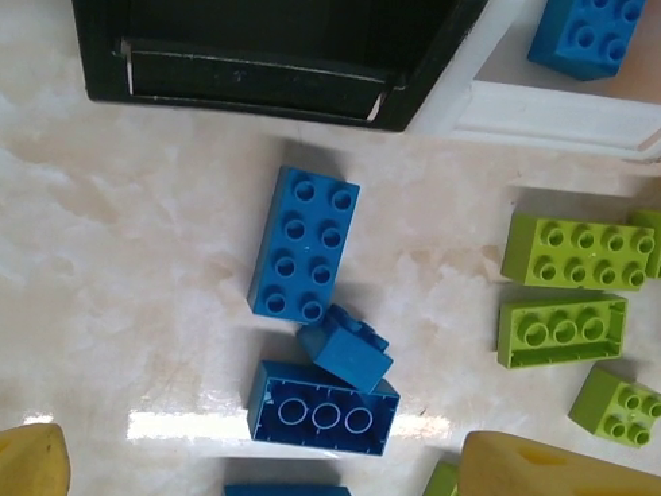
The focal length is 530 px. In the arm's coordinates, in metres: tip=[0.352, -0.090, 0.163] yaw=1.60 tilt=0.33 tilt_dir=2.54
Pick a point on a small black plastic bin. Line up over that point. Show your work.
Small black plastic bin: pixel (337, 27)
Going straight down, the gripper lands at: (198, 275)
Offset right in the picture ≈ 0.060 m
Offset up in the picture ≈ 0.107 m
Picture right, in the arm's axes = (cos(yaw), sin(yaw)) = (cos(1.60), sin(1.60)) = (-0.029, 1.000)
Picture up, in the arm's axes = (-sin(yaw), cos(yaw)) = (-1.000, -0.029)
Move = offset right × picture right + offset up × picture up = 0.060 × (-0.029, 1.000) + 0.107 × (-1.000, -0.029) = (-0.109, 0.057) m
Target = tip + move = (0.352, -0.090) + (-0.109, 0.057) = (0.243, -0.033) m
Length of the move = √((-0.109)² + 0.057²) = 0.123 m
Lined up before moving (within 0.02 m)? 0.123 ≥ 0.02, so no
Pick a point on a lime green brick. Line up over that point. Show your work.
Lime green brick: pixel (553, 252)
Going straight down, the gripper lands at: (198, 275)
Offset right in the picture ≈ 0.161 m
Offset up in the picture ≈ 0.010 m
Picture right, in the arm's axes = (cos(yaw), sin(yaw)) = (cos(1.60), sin(1.60)) = (-0.029, 1.000)
Picture up, in the arm's axes = (-sin(yaw), cos(yaw)) = (-1.000, -0.029)
Move = offset right × picture right + offset up × picture up = 0.161 × (-0.029, 1.000) + 0.010 × (-1.000, -0.029) = (-0.015, 0.161) m
Target = tip + move = (0.352, -0.090) + (-0.015, 0.161) = (0.337, 0.071) m
Length of the move = √((-0.015)² + 0.161²) = 0.162 m
Lined up before moving (within 0.02 m)? 0.162 ≥ 0.02, so no
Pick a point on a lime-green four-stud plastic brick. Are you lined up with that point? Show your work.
Lime-green four-stud plastic brick: pixel (618, 410)
Going straight down, the gripper lands at: (198, 275)
Offset right in the picture ≈ 0.211 m
Offset up in the picture ≈ -0.073 m
Picture right, in the arm's axes = (cos(yaw), sin(yaw)) = (cos(1.60), sin(1.60)) = (-0.029, 1.000)
Picture up, in the arm's axes = (-sin(yaw), cos(yaw)) = (-1.000, -0.029)
Move = offset right × picture right + offset up × picture up = 0.211 × (-0.029, 1.000) + (-0.073) × (-1.000, -0.029) = (0.067, 0.213) m
Target = tip + move = (0.352, -0.090) + (0.067, 0.213) = (0.419, 0.123) m
Length of the move = √(0.067² + 0.213²) = 0.223 m
Lined up (within 0.02 m)? 0.223 ≥ 0.02, so no
